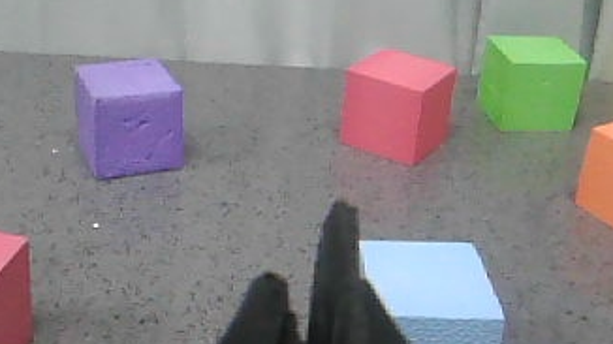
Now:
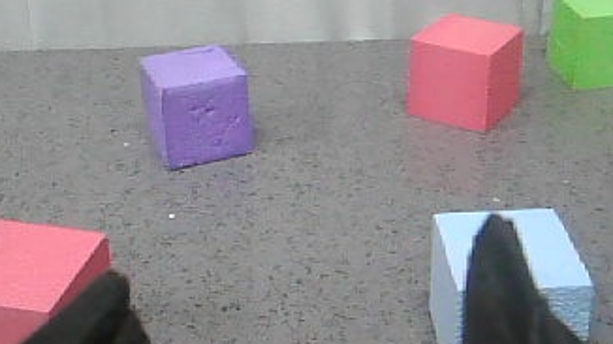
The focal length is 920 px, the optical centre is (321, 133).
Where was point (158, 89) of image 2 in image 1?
[92, 98]
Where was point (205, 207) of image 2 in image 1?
[131, 219]
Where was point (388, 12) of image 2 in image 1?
[327, 41]
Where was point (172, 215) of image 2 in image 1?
[96, 224]
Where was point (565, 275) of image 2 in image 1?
[479, 307]
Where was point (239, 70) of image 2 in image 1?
[176, 86]
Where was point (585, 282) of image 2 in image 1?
[498, 316]
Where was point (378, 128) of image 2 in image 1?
[309, 154]
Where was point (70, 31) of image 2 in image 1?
[6, 32]
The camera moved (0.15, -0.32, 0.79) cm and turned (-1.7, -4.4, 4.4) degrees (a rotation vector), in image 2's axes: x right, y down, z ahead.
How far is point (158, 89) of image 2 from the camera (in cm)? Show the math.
Match in image 1: (92, 98)
Lens distortion: small
Corrected for the turn = (92, 98) rotated by (1.7, 4.4, -4.4) degrees = (162, 86)
Shift in x = 162 - 158 = 4 px, too small to triangulate
Depth by eye ≈ 58.9 cm
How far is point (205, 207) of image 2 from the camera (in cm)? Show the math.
Match in image 1: (131, 219)
Lens distortion: small
Corrected for the turn = (131, 219) rotated by (1.7, 4.4, -4.4) degrees = (210, 202)
Shift in x = 210 - 205 = 5 px, too small to triangulate
Depth by eye ≈ 57.0 cm
